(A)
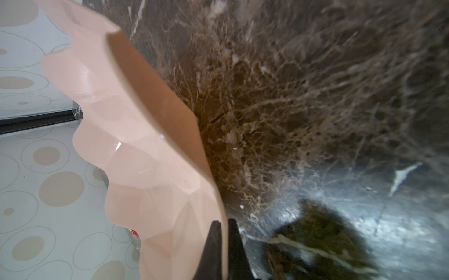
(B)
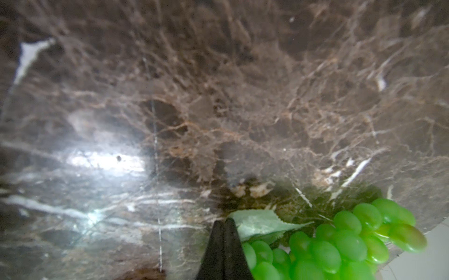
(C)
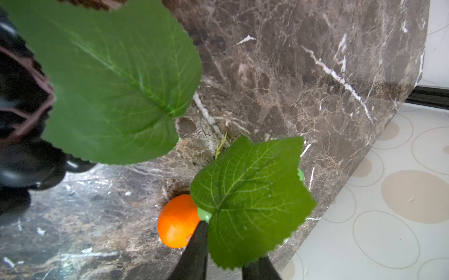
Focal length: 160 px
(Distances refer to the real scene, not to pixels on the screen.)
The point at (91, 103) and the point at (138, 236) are 13.7 cm apart.
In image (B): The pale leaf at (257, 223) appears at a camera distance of 10.9 cm.
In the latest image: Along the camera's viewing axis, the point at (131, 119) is 7.7 cm out.
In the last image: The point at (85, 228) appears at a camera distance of 12.5 cm.
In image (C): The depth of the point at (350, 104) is 24.7 cm.
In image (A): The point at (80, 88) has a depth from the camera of 16.3 cm.
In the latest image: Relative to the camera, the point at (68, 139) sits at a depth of 6.3 cm.
